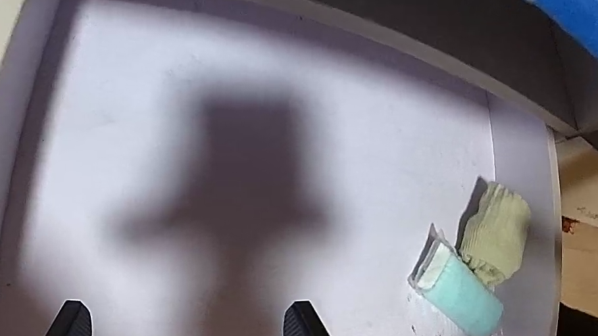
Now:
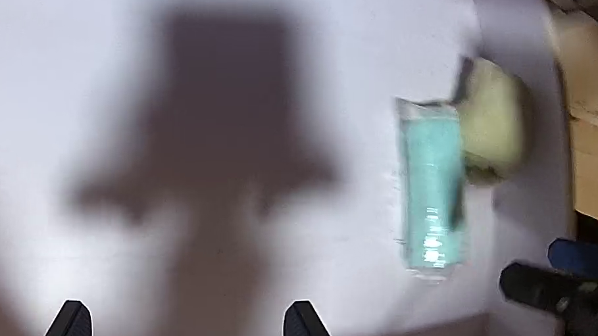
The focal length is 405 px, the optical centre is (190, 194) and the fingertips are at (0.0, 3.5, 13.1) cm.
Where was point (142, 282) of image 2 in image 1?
[183, 329]
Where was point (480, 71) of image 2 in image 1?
[489, 190]
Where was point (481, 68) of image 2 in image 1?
[491, 188]
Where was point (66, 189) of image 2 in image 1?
[121, 226]
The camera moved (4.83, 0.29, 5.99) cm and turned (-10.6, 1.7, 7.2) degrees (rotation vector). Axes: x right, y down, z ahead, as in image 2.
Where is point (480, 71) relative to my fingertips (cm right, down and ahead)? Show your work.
Match in image 1: (489, 190)
Lens distortion: too large to triangulate
Depth ≈ 22.9 cm
Right of the camera ≈ 21.1 cm
Down from the camera ≈ -9.0 cm
From the fingertips = (right, down, depth) - fingertips = (21.1, -9.0, 22.9) - (0.0, 3.5, 13.1) = (21.1, -12.5, 9.8) cm
Between the fingers? no
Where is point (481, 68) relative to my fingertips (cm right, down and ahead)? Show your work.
Match in image 1: (491, 188)
Lens distortion: too large to triangulate
Depth ≈ 22.8 cm
Right of the camera ≈ 21.2 cm
Down from the camera ≈ -9.2 cm
From the fingertips = (right, down, depth) - fingertips = (21.2, -9.2, 22.8) - (0.0, 3.5, 13.1) = (21.2, -12.7, 9.7) cm
Between the fingers? no
